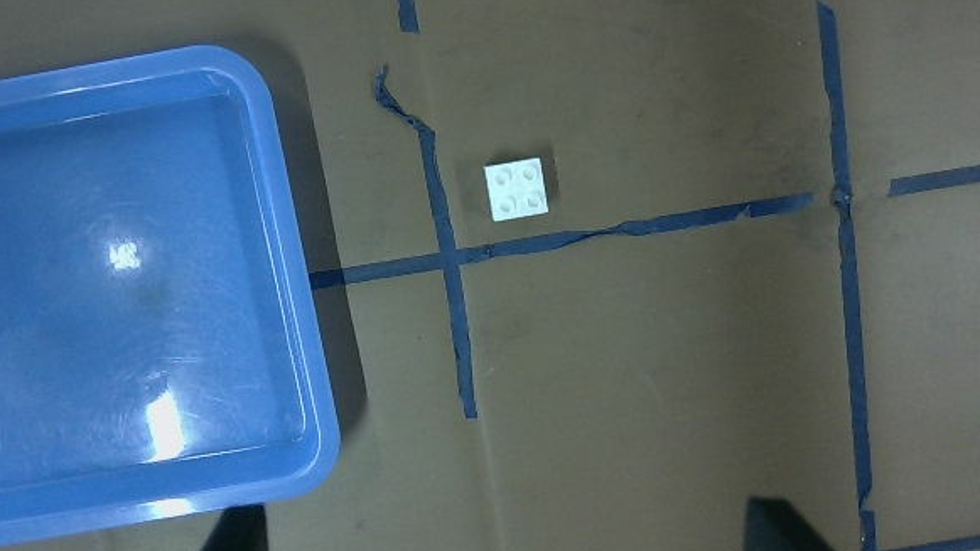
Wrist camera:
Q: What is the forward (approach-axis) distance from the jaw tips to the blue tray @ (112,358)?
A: 12.5in more.
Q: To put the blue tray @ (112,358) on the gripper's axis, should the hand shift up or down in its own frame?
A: You'd move down.
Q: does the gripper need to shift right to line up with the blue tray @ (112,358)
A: no
